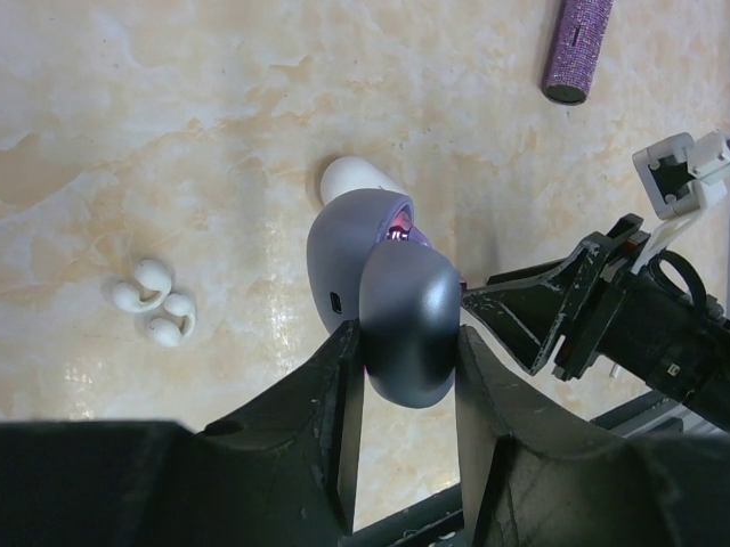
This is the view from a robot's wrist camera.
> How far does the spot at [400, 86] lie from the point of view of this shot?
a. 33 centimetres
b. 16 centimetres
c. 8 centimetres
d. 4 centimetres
a
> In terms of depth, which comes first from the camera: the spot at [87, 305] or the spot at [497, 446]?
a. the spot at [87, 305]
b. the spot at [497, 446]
b
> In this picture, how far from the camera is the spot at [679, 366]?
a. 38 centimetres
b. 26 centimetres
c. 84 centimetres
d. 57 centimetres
b
